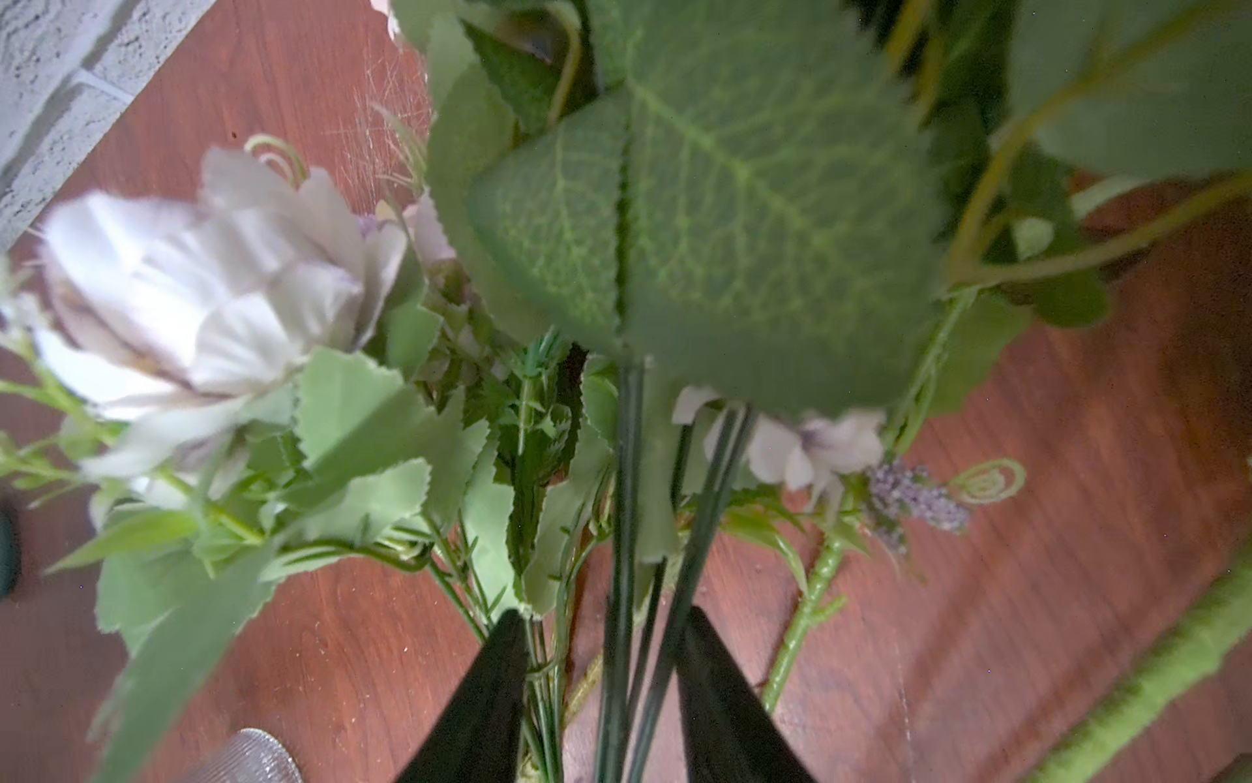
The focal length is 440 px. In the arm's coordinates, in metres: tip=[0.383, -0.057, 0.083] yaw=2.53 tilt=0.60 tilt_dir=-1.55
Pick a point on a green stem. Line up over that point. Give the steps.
Green stem: at (806, 621)
Going straight down, the gripper lands at: (607, 635)
Gap right in the picture ≈ 0.042 m
Gap up in the picture ≈ -0.020 m (as if seen from straight overhead; perspective puts the point's pixel above the landing spot)
Picture right, in the arm's axes = (cos(yaw), sin(yaw)) = (cos(2.53), sin(2.53)) = (-0.819, 0.574)
Picture up, in the arm's axes = (-sin(yaw), cos(yaw)) = (-0.574, -0.819)
Move = gap right × picture right + gap up × picture up = 0.042 × (-0.819, 0.574) + (-0.020) × (-0.574, -0.819) = (-0.023, 0.040) m
New position = tip + move = (0.383, -0.057) + (-0.023, 0.040) = (0.360, -0.017) m
Length of the move = √((-0.023)² + 0.040²) = 0.046 m
Already lined up (within 0.02 m)? 0.046 ≥ 0.02, so no
